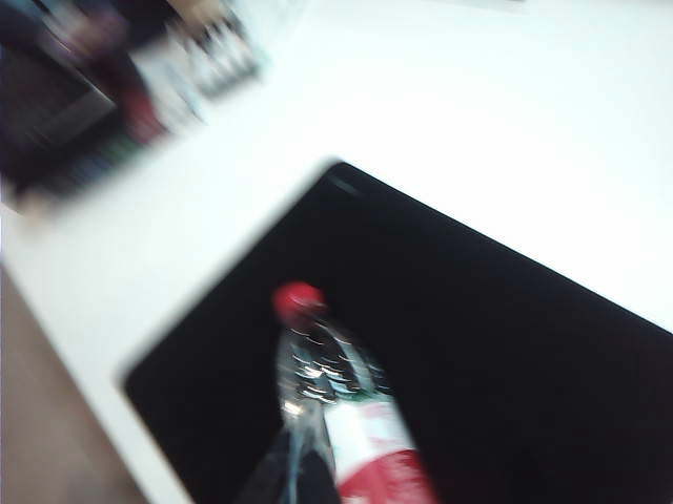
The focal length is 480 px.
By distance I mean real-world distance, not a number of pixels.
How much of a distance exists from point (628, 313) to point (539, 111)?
0.628ft

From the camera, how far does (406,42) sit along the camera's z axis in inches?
20.68

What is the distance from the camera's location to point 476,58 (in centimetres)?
47.1

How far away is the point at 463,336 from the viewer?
0.330 meters

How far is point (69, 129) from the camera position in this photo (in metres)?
0.549

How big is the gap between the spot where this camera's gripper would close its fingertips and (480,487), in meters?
0.229

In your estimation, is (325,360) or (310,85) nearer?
(325,360)

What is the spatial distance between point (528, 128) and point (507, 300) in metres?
0.161

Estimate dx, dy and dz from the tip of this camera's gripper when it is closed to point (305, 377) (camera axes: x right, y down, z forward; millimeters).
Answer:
(-15, 45, 212)

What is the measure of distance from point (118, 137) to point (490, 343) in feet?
1.537

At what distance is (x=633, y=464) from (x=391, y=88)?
384mm

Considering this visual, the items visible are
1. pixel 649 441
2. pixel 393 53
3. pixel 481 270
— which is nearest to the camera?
pixel 649 441

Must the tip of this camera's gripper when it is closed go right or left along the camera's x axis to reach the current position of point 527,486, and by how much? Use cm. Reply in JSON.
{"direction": "right", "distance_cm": 11.4}

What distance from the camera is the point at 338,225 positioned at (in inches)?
16.69

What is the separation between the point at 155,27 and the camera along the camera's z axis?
2.202ft

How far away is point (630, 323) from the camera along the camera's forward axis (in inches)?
11.64

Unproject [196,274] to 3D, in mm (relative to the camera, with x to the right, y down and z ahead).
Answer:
(-143, 24, 467)

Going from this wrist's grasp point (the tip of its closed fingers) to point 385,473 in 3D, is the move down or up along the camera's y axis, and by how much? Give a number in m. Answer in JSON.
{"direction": "down", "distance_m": 0.081}

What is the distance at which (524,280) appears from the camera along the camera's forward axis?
0.335 meters

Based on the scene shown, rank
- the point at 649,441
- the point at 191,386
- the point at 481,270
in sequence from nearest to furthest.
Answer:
1. the point at 649,441
2. the point at 481,270
3. the point at 191,386

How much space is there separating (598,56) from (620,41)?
0.074 feet

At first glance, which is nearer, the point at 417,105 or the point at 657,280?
the point at 657,280

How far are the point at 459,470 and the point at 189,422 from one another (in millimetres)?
211

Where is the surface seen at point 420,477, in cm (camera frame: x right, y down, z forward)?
(4.3, 12.5, 26.4)

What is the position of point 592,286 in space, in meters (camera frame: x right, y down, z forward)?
(0.165, 0.024, 0.318)

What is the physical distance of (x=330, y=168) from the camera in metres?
0.465
